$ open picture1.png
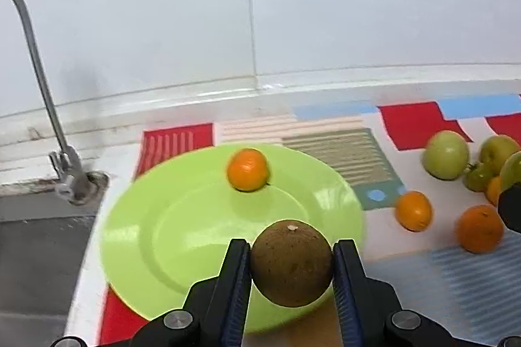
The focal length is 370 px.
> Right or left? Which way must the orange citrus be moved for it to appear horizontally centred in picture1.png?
left
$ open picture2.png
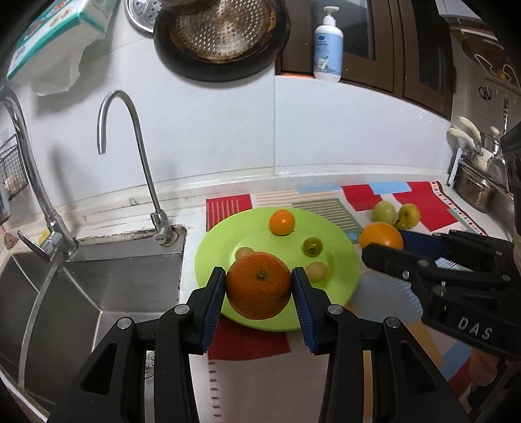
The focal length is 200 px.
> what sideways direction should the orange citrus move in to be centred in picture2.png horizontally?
left
